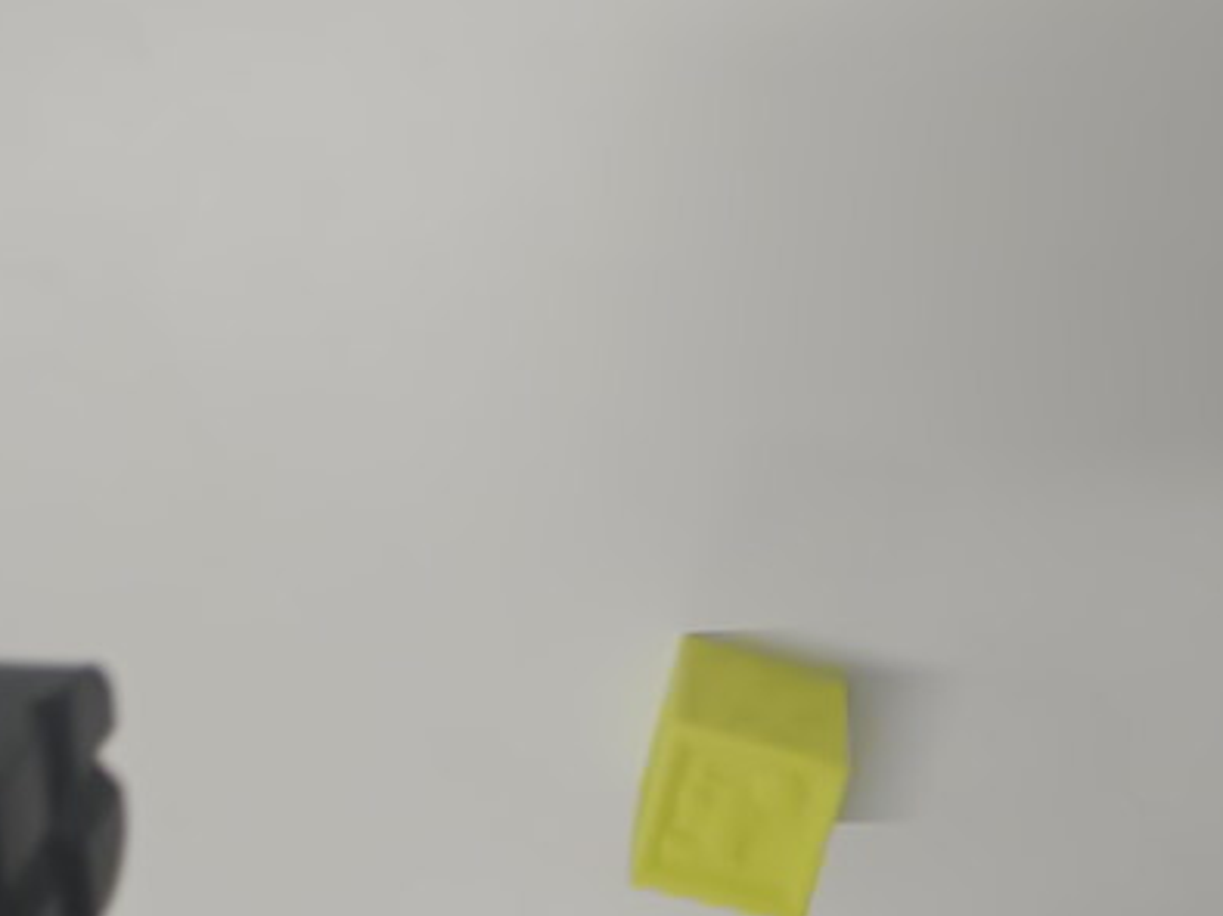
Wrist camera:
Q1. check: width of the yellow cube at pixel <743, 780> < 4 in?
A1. yes

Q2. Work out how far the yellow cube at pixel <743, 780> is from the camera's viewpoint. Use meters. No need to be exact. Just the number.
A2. 0.46

